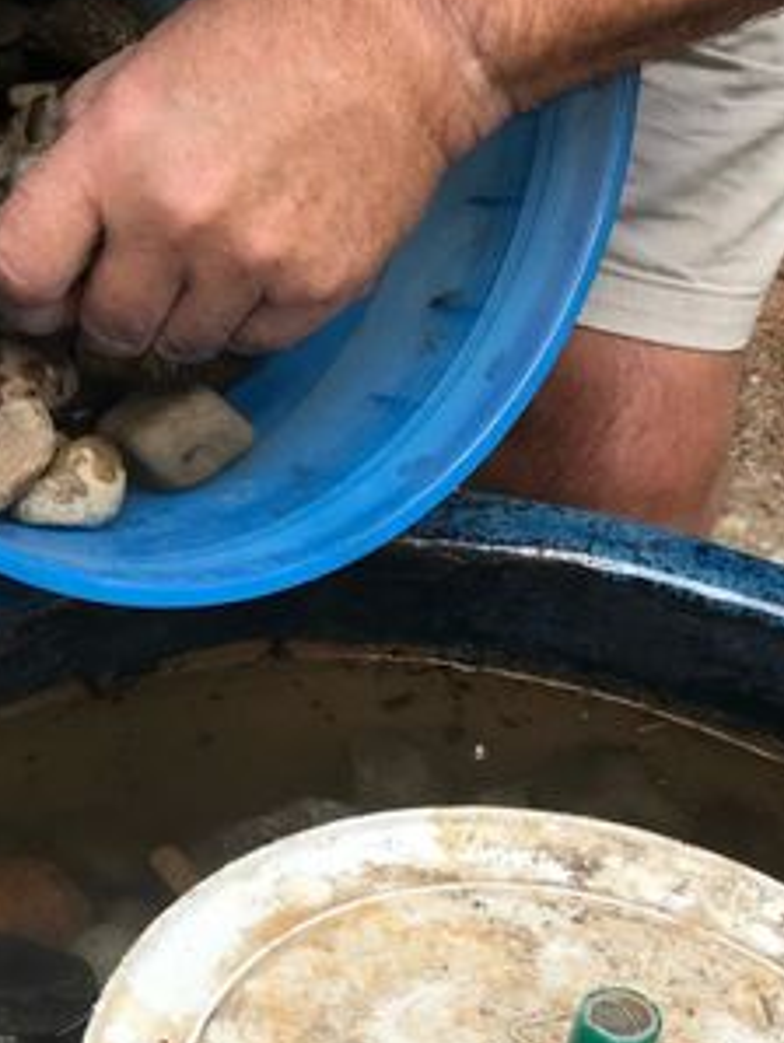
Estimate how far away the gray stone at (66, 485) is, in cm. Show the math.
Endpoints: (15, 505), (123, 505)
Physical size ~ 5.2 cm
Apparent size = 123 - 15 = 108 px
Focal length ~ 2130 px
Depth = focal length * physical size / apparent size = 2130 * 5.2 / 108 = 102.6 cm
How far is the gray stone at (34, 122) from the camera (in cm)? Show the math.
Endpoints: (38, 85), (38, 154)
Physical size ~ 3.6 cm
Apparent size = 154 - 85 = 69 px
Depth = focal length * physical size / apparent size = 2130 * 3.6 / 69 = 111.1 cm
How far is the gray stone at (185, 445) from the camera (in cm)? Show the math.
Endpoints: (101, 434), (253, 434)
Physical size ~ 7.8 cm
Apparent size = 253 - 101 = 152 px
Depth = focal length * physical size / apparent size = 2130 * 7.8 / 152 = 109.3 cm
